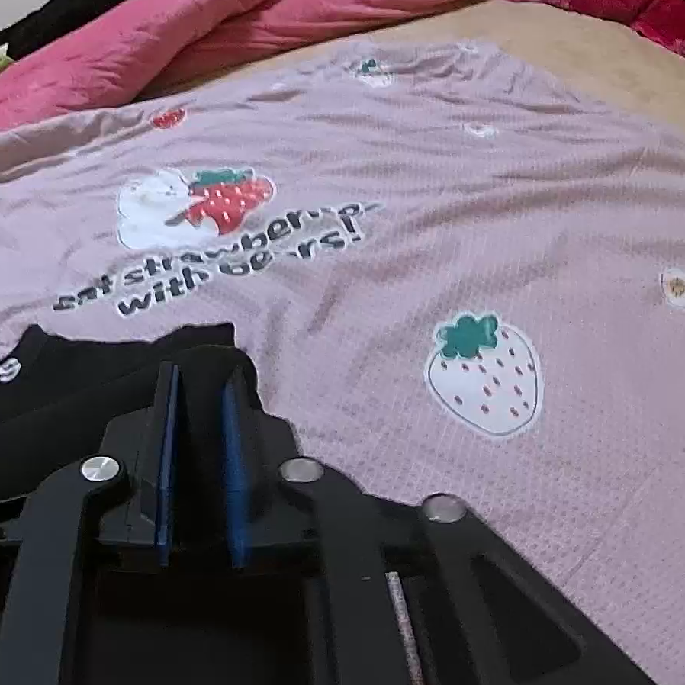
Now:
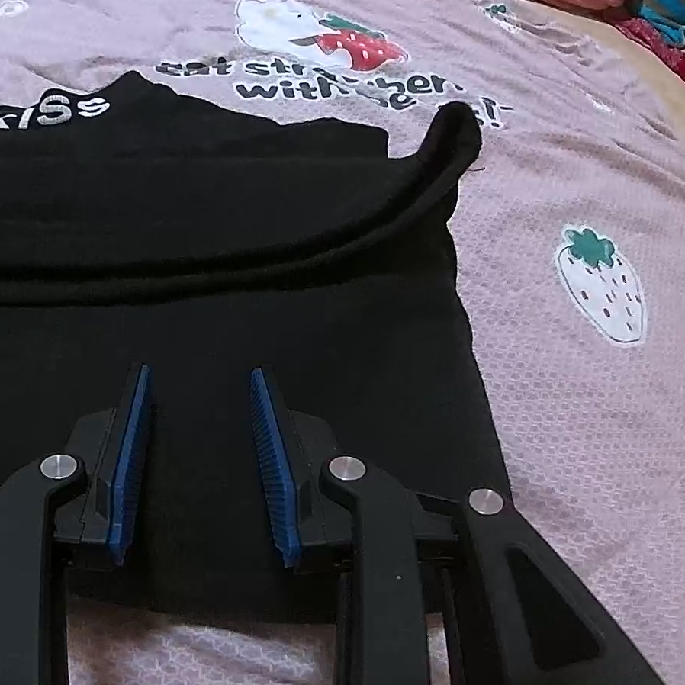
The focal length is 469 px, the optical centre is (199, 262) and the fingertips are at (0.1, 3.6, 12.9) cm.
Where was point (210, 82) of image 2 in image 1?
[97, 307]
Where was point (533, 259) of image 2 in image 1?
[399, 384]
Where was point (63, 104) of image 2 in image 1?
out of view
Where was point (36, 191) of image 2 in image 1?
out of view
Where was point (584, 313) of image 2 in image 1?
[459, 420]
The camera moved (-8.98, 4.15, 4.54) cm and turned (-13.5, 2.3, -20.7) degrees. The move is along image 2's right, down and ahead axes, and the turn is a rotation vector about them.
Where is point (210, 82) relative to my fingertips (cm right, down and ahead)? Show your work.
In image 1: (97, 307)
Lens distortion: small
Corrected for the turn = (97, 307) rotated by (13.5, -2.3, 20.7) degrees = (86, 155)
Disparity in x = 86 − 210 = -124 px
Pixels from centre = 86 − 199 = -113 px
Depth = (focal length × move right − pixels from centre × move ahead) ÷ disparity = (469 × (-8.98) − (-113) × 4.54) ÷ (-124) = (-4211.62 − (-513.02)) ÷ (-124) = -3698.6 ÷ (-124) = 29.8 cm
Right of the camera ≈ 0.7 cm
Down from the camera ≈ -12.1 cm
Offset = (right, down, depth) − fingertips = (0.7, -12.1, 29.8) − (0.1, 3.6, 12.9) = (0.6, -15.7, 16.9) cm
If I closed now, would that point be between the fingertips? no
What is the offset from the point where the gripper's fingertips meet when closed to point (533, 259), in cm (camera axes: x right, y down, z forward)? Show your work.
In image 1: (399, 384)
Lens distortion: too large to triangulate
Estimated depth ≈ 18.4 cm
Right of the camera ≈ 16.1 cm
Down from the camera ≈ -0.1 cm
Offset = (right, down, depth) − fingertips = (16.1, -0.1, 18.4) − (0.1, 3.6, 12.9) = (16.0, -3.7, 5.5) cm
If I closed now, would that point be between the fingertips? no
